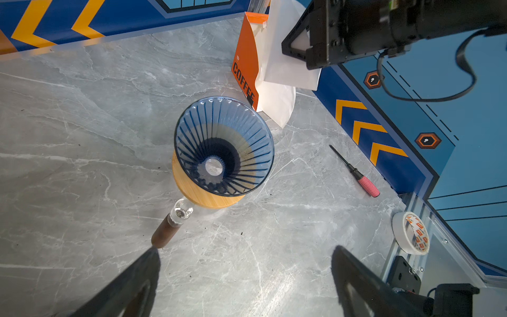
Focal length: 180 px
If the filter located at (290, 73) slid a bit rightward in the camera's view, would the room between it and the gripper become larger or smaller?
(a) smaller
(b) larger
b
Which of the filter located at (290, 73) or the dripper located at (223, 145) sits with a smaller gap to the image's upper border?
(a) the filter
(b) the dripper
a
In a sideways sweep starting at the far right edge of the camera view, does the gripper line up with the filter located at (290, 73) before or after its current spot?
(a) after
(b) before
b
